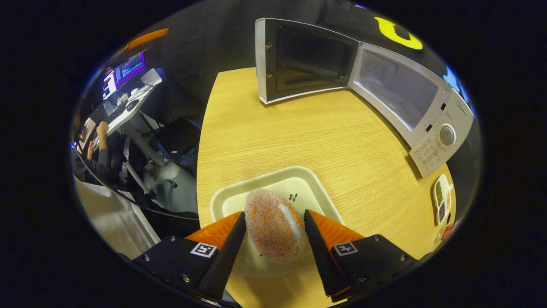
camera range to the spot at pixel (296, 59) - 21.1 cm
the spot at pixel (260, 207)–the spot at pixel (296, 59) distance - 30.0 cm
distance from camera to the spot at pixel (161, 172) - 104.0 cm
